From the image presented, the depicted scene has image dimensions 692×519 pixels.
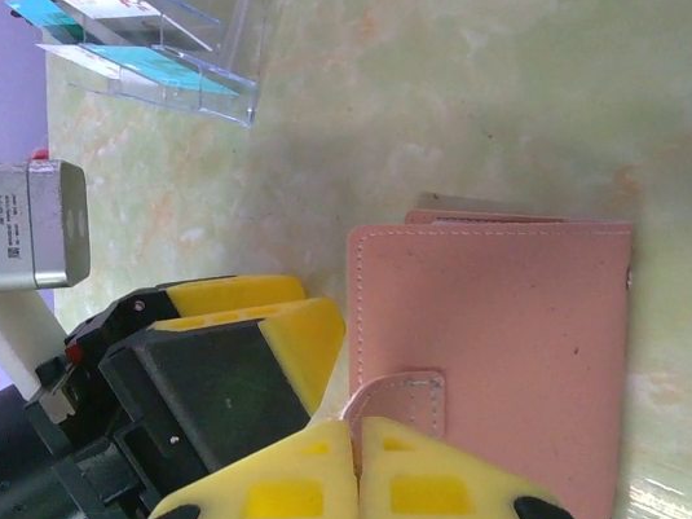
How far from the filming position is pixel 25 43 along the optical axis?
0.551 m

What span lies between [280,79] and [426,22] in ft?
0.292

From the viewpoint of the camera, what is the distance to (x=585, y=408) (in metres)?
0.142

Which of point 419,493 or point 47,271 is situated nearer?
point 419,493

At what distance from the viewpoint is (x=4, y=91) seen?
544mm

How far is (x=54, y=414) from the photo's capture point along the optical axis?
148 mm

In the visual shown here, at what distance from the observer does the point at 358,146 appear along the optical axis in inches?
8.50

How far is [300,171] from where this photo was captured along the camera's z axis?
24.4 centimetres

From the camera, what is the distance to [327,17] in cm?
22.2

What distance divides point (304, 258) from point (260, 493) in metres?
0.178

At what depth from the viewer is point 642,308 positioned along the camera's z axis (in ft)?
0.476

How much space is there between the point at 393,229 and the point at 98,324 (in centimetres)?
12.3

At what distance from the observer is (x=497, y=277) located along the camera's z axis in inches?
5.25

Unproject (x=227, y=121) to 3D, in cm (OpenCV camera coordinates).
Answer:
(-6.8, -7.9, 28.4)

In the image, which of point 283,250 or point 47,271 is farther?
point 283,250

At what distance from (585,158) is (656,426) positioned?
8.1 cm

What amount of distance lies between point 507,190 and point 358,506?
0.431ft

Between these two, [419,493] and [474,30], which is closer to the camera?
[419,493]

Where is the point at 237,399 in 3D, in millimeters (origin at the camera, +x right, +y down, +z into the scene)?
(-33, 42, 152)

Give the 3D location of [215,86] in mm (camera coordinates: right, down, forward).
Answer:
(-70, -93, 267)

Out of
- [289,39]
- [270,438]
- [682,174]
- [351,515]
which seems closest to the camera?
[351,515]

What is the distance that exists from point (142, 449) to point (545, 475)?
0.117m

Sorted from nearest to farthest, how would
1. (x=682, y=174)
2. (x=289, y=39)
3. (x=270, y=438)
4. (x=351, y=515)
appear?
(x=351, y=515), (x=682, y=174), (x=270, y=438), (x=289, y=39)
